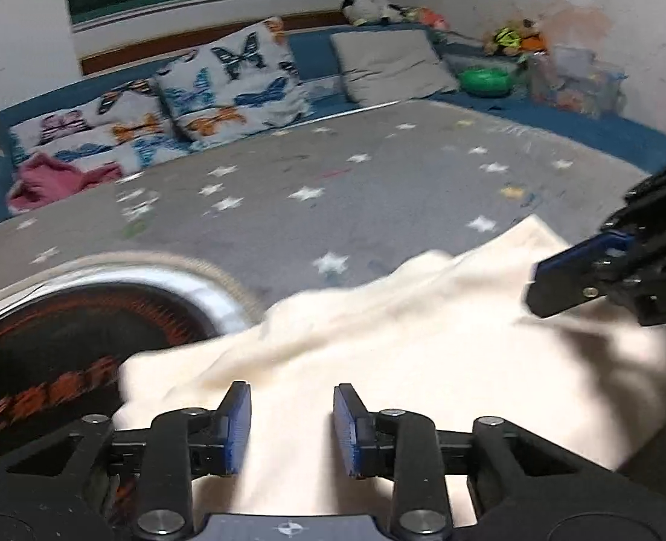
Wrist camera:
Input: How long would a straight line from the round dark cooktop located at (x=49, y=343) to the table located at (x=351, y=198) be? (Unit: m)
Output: 0.269 m
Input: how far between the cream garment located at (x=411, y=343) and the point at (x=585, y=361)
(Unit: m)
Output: 0.092 m
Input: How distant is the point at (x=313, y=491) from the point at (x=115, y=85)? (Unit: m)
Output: 1.809 m
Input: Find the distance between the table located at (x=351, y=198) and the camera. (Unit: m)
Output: 0.388 m
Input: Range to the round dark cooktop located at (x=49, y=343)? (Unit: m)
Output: 0.254 m
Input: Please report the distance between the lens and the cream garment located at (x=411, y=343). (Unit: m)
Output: 0.215 m
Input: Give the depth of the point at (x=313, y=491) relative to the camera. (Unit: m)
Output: 0.147 m
